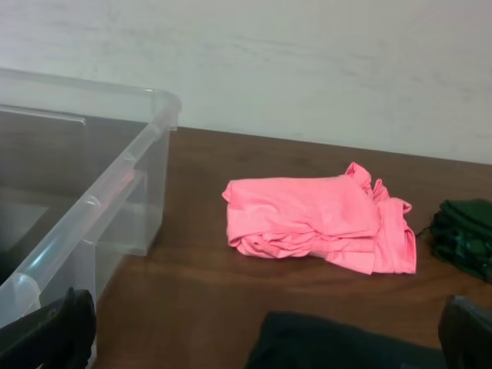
The distance separating the dark folded garment seen at (344, 351) from the fingertips is 7.1 inches.
